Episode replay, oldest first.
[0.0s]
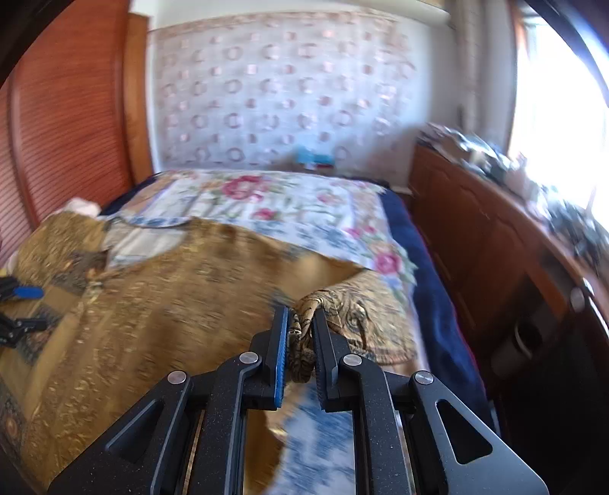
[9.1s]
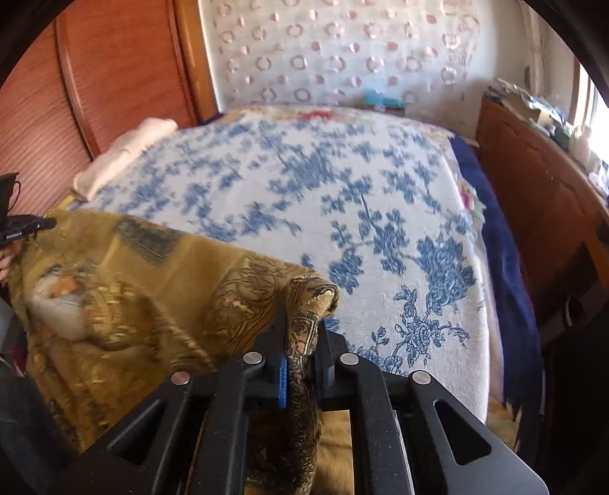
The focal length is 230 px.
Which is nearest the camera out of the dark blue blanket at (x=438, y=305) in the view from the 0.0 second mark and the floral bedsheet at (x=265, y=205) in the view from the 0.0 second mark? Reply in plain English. Of the two, the dark blue blanket at (x=438, y=305) in the view from the 0.0 second mark and the floral bedsheet at (x=265, y=205) in the view from the 0.0 second mark, the one nearest the camera is the dark blue blanket.
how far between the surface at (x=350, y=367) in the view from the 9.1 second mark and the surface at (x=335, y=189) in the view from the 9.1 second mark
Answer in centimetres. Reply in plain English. Measured point to point, the surface at (x=350, y=367) in the view from the 9.1 second mark and the surface at (x=335, y=189) in the view from the 9.1 second mark are 17.8 cm apart.
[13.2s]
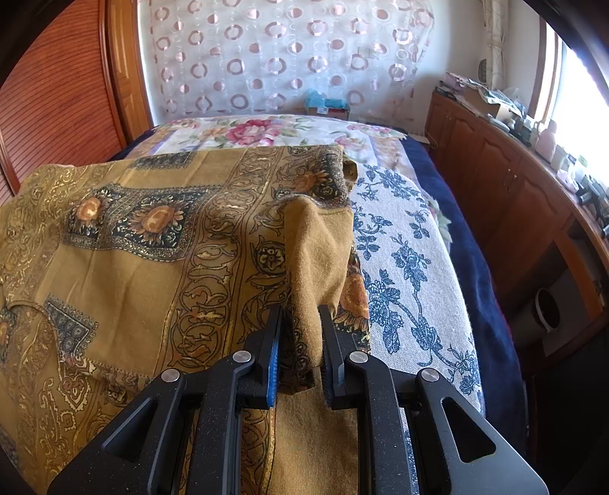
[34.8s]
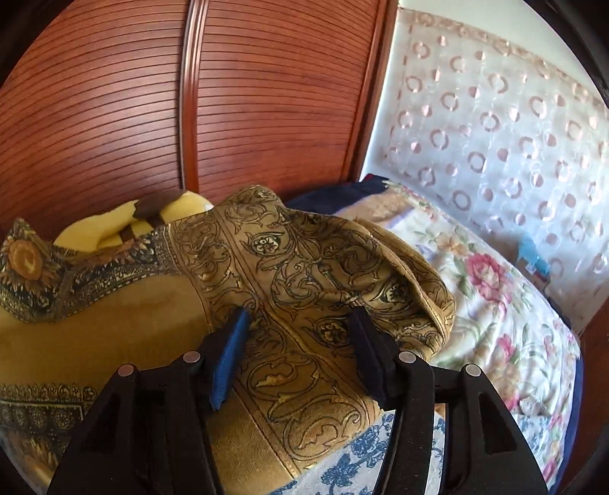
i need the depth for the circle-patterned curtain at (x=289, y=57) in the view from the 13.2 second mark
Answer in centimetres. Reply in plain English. The scene depth at the circle-patterned curtain at (x=289, y=57) in the view from the 13.2 second mark is 127.6 cm.
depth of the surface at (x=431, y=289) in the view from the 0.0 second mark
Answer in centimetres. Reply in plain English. The camera is separated from the surface at (x=431, y=289) in the view from the 0.0 second mark by 61.5 cm.
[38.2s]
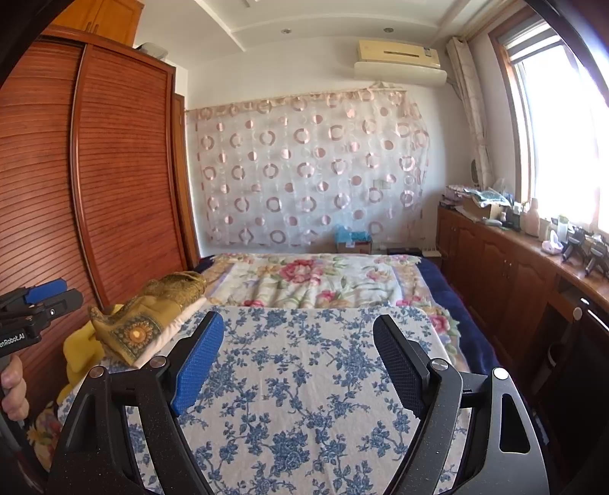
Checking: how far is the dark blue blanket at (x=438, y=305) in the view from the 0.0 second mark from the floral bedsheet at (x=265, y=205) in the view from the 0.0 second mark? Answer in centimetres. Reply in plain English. The distance of the dark blue blanket at (x=438, y=305) in the view from the 0.0 second mark from the floral bedsheet at (x=265, y=205) in the view from the 0.0 second mark is about 76.1 cm.
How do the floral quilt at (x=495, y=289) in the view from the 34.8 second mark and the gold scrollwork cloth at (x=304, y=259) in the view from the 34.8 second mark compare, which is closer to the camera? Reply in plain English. Looking at the floral quilt at (x=495, y=289) in the view from the 34.8 second mark and the gold scrollwork cloth at (x=304, y=259) in the view from the 34.8 second mark, what sits nearer the lens is the gold scrollwork cloth.
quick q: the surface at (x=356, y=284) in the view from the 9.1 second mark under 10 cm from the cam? no
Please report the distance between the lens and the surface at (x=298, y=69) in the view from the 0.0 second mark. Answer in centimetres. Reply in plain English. The estimated depth of the surface at (x=298, y=69) in the view from the 0.0 second mark from the camera is 141.0 cm.
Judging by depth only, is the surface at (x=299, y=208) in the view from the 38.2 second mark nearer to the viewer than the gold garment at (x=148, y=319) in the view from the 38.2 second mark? no
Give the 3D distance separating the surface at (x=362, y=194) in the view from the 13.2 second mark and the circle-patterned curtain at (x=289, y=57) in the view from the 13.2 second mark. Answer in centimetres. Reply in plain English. A string stretched from the surface at (x=362, y=194) in the view from the 13.2 second mark to the circle-patterned curtain at (x=289, y=57) in the view from the 13.2 second mark would measure 174.4 cm.
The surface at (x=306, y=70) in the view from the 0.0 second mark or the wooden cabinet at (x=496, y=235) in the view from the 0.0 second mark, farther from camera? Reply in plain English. For the surface at (x=306, y=70) in the view from the 0.0 second mark versus the wooden cabinet at (x=496, y=235) in the view from the 0.0 second mark, the deeper object is the surface at (x=306, y=70) in the view from the 0.0 second mark.
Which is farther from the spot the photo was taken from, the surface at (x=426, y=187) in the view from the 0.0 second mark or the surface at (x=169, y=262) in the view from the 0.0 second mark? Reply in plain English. Of the surface at (x=426, y=187) in the view from the 0.0 second mark and the surface at (x=169, y=262) in the view from the 0.0 second mark, the one sitting further away is the surface at (x=426, y=187) in the view from the 0.0 second mark.
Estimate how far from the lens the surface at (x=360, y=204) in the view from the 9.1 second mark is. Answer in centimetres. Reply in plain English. The distance from the camera to the surface at (x=360, y=204) in the view from the 9.1 second mark is 19.9 cm.
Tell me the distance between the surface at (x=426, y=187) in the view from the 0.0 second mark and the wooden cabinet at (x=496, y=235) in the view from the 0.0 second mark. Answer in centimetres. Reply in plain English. The straight-line distance between the surface at (x=426, y=187) in the view from the 0.0 second mark and the wooden cabinet at (x=496, y=235) in the view from the 0.0 second mark is 84.0 cm.
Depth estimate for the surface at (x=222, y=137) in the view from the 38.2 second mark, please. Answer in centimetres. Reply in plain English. The camera sees the surface at (x=222, y=137) in the view from the 38.2 second mark at a depth of 194.8 cm.
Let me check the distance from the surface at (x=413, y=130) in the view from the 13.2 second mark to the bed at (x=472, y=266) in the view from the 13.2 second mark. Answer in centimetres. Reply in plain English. Going straight from the surface at (x=413, y=130) in the view from the 13.2 second mark to the bed at (x=472, y=266) in the view from the 13.2 second mark covers 159.2 cm.
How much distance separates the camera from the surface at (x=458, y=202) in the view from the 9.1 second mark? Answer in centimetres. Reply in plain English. The scene depth at the surface at (x=458, y=202) in the view from the 9.1 second mark is 18.9 cm.
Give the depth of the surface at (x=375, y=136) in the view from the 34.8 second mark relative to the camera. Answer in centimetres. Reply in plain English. The estimated depth of the surface at (x=375, y=136) in the view from the 34.8 second mark from the camera is 169.0 cm.
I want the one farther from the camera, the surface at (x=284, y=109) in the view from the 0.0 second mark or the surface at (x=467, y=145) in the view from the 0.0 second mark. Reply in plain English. Of the surface at (x=284, y=109) in the view from the 0.0 second mark and the surface at (x=467, y=145) in the view from the 0.0 second mark, the more remote from the camera is the surface at (x=284, y=109) in the view from the 0.0 second mark.
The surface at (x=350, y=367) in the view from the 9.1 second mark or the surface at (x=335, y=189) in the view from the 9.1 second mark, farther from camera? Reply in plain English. Comparing how far the surface at (x=350, y=367) in the view from the 9.1 second mark and the surface at (x=335, y=189) in the view from the 9.1 second mark are from the camera, the farther is the surface at (x=335, y=189) in the view from the 9.1 second mark.
